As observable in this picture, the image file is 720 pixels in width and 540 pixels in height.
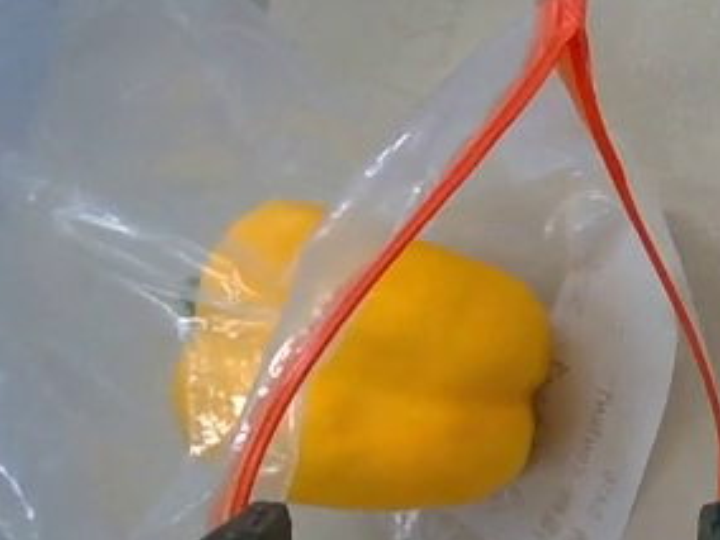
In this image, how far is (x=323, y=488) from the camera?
216 millimetres

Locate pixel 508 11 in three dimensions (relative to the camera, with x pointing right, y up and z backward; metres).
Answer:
(0.046, 0.077, -0.311)

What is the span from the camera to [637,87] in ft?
0.848

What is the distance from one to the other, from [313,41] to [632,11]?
0.169 metres

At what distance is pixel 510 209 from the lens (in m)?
0.271

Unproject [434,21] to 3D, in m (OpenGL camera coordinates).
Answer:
(0.026, 0.081, -0.343)

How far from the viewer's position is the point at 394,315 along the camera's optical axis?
214mm

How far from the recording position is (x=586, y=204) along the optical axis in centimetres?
25.9

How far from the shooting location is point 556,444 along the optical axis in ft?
0.809

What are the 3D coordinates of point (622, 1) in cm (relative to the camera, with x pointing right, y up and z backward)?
(7.1, 7.2, -27.2)

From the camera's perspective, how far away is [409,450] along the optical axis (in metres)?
0.216

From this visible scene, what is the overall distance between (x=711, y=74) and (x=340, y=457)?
127 millimetres

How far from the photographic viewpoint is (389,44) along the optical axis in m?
0.363

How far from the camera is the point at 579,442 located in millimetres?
241
